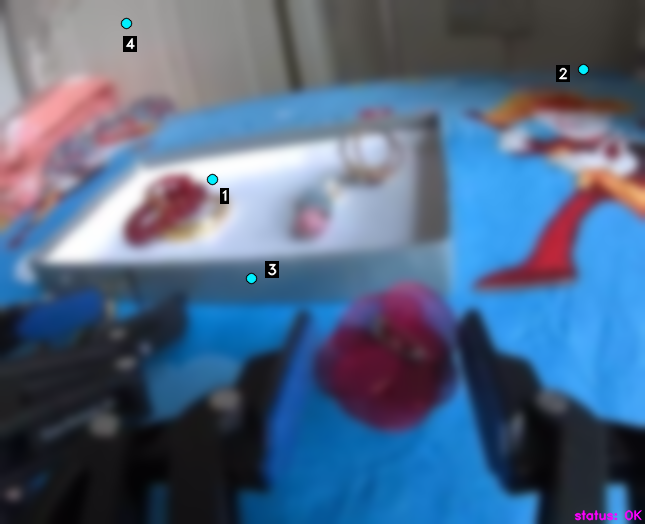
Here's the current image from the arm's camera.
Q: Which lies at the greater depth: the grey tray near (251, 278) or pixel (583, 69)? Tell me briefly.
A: Farther: pixel (583, 69)
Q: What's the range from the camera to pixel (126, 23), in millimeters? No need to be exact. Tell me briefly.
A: 1038 mm from the camera.
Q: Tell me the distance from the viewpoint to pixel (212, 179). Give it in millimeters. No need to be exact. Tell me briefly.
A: Approximately 348 mm.
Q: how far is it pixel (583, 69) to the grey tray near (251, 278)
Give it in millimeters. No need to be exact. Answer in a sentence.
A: I get 791 mm.
